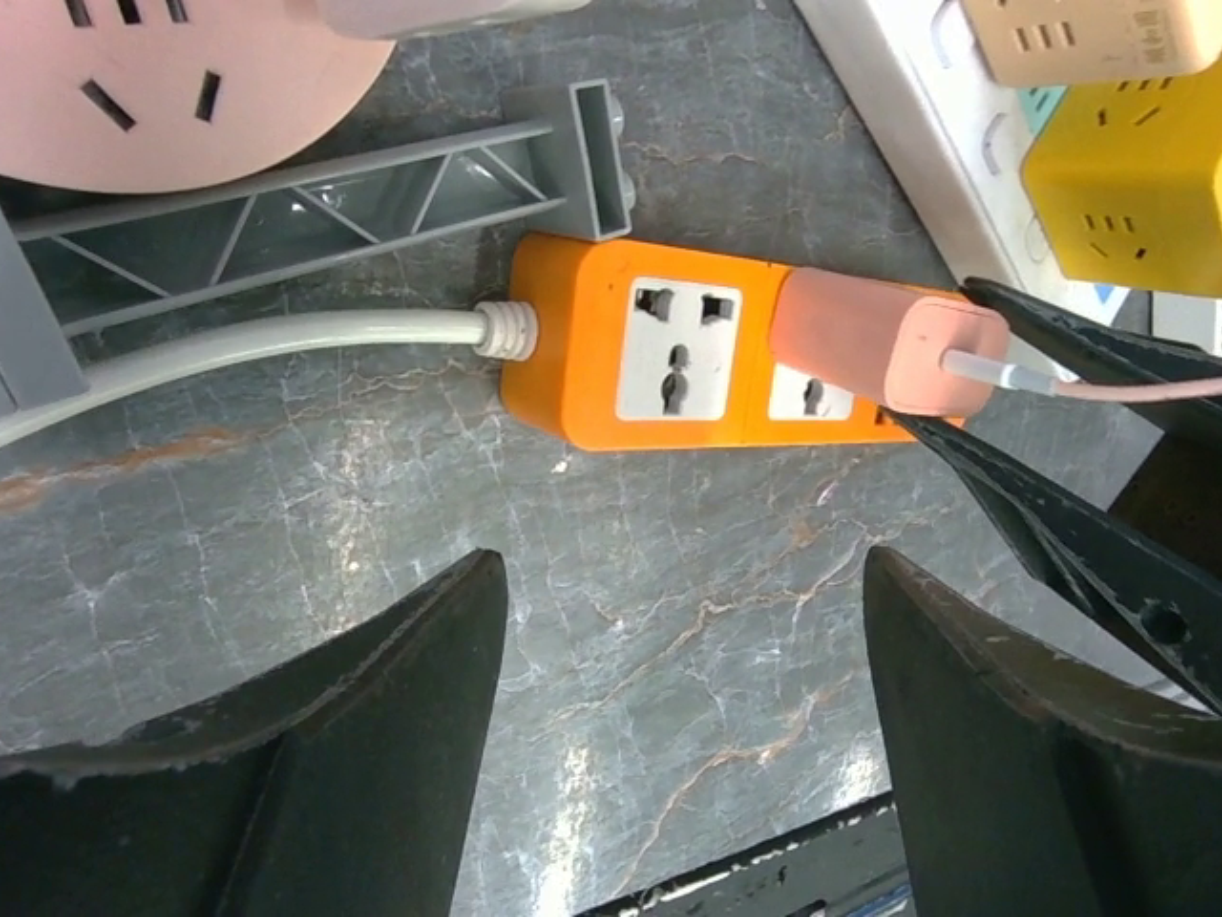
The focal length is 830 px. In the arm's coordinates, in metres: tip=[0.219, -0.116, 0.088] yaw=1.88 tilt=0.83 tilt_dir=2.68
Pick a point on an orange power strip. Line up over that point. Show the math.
Orange power strip: at (652, 373)
Going straight down, the gripper lands at: (487, 455)
Gap right in the image ≈ 0.029 m
Gap up in the image ≈ 0.022 m
Image right, in the arm's axes = (cos(yaw), sin(yaw)) = (cos(1.88), sin(1.88)) = (-0.304, 0.953)
Image up, in the arm's axes = (-sin(yaw), cos(yaw)) = (-0.953, -0.304)
Move = gap right × image right + gap up × image up = 0.029 × (-0.304, 0.953) + 0.022 × (-0.953, -0.304) = (-0.030, 0.021) m
Goal = tip + move = (0.219, -0.116) + (-0.030, 0.021) = (0.189, -0.095) m
Distance to move = √((-0.030)² + 0.021²) = 0.037 m
Lined up before moving (within 0.02 m)? 0.037 ≥ 0.02, so no
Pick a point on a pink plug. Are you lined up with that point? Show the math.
Pink plug: at (865, 333)
Going straight down, the gripper lands at: (487, 455)
Gap right in the image ≈ 0.069 m
Gap up in the image ≈ 0.032 m
Image right, in the arm's axes = (cos(yaw), sin(yaw)) = (cos(1.88), sin(1.88)) = (-0.304, 0.953)
Image up, in the arm's axes = (-sin(yaw), cos(yaw)) = (-0.953, -0.304)
Move = gap right × image right + gap up × image up = 0.069 × (-0.304, 0.953) + 0.032 × (-0.953, -0.304) = (-0.051, 0.056) m
Goal = tip + move = (0.219, -0.116) + (-0.051, 0.056) = (0.168, -0.060) m
Distance to move = √((-0.051)² + 0.056²) = 0.076 m
Lined up (within 0.02 m)? 0.076 ≥ 0.02, so no
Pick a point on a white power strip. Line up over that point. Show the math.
White power strip: at (949, 123)
Going straight down, the gripper lands at: (487, 455)
Gap right in the image ≈ 0.135 m
Gap up in the image ≈ 0.082 m
Image right, in the arm's axes = (cos(yaw), sin(yaw)) = (cos(1.88), sin(1.88)) = (-0.304, 0.953)
Image up, in the arm's axes = (-sin(yaw), cos(yaw)) = (-0.953, -0.304)
Move = gap right × image right + gap up × image up = 0.135 × (-0.304, 0.953) + 0.082 × (-0.953, -0.304) = (-0.119, 0.104) m
Goal = tip + move = (0.219, -0.116) + (-0.119, 0.104) = (0.100, -0.012) m
Distance to move = √((-0.119)² + 0.104²) = 0.158 m
Lined up before moving (within 0.02 m)? 0.158 ≥ 0.02, so no
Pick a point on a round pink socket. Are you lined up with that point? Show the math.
Round pink socket: at (128, 96)
Going straight down, the gripper lands at: (487, 455)
Gap right in the image ≈ -0.065 m
Gap up in the image ≈ 0.078 m
Image right, in the arm's axes = (cos(yaw), sin(yaw)) = (cos(1.88), sin(1.88)) = (-0.304, 0.953)
Image up, in the arm's axes = (-sin(yaw), cos(yaw)) = (-0.953, -0.304)
Move = gap right × image right + gap up × image up = -0.065 × (-0.304, 0.953) + 0.078 × (-0.953, -0.304) = (-0.055, -0.086) m
Goal = tip + move = (0.219, -0.116) + (-0.055, -0.086) = (0.164, -0.202) m
Distance to move = √((-0.055)² + (-0.086)²) = 0.102 m
Lined up (within 0.02 m)? 0.102 ≥ 0.02, so no
